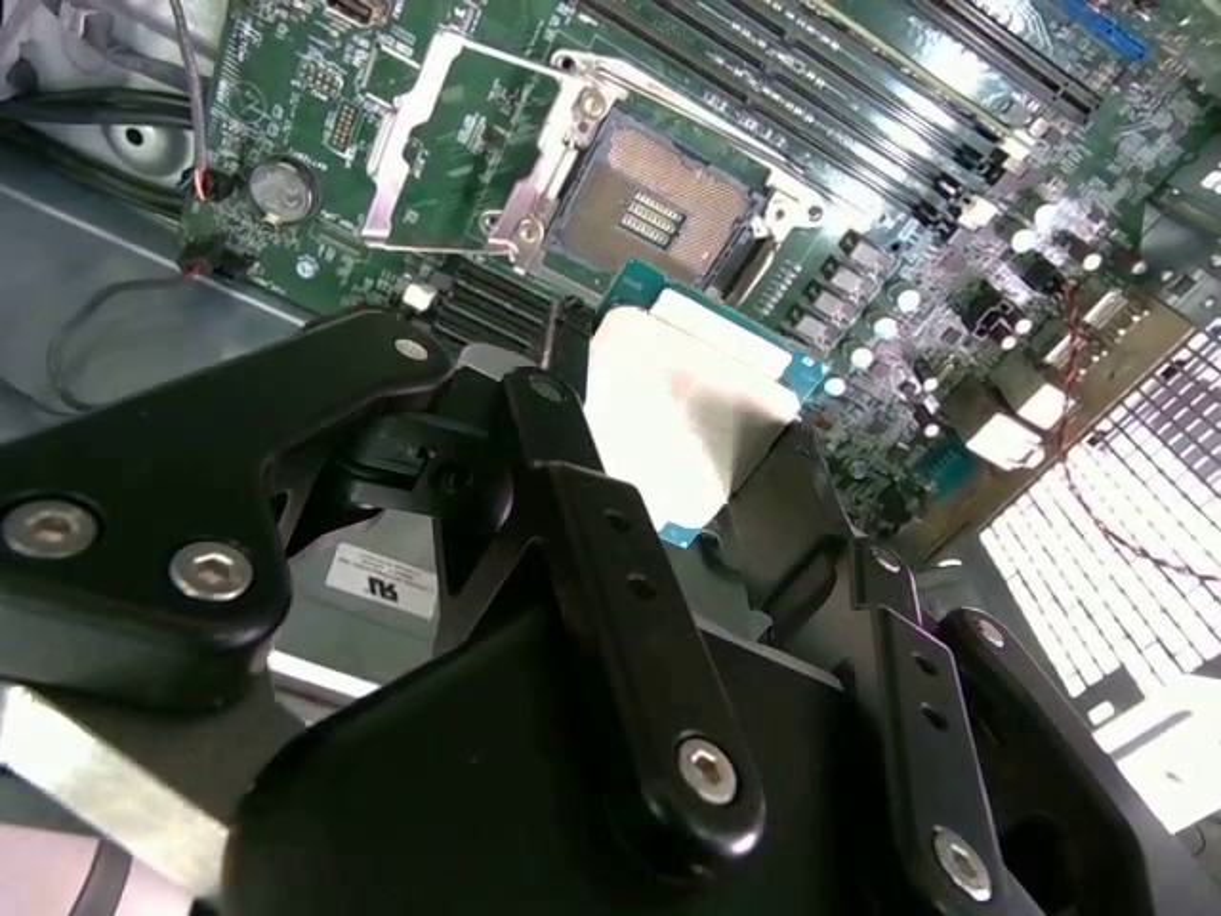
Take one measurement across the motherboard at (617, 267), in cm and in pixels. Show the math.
Physical span ≈ 31.7 cm
Endpoints: (226, 267), (1147, 267)
Span in pixels = 1147 − 226 = 921 px
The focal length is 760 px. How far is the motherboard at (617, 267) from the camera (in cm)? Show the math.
Distance = focal length × physical span / span in pixels = 760 × 31.7 / 921 = 26.2 cm
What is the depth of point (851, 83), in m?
0.229
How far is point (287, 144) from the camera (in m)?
0.245
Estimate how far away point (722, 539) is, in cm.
30.8
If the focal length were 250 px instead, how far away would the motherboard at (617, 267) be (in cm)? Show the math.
Distance = focal length × physical span / span in pixels = 250 × 31.7 / 921 = 8.6 cm
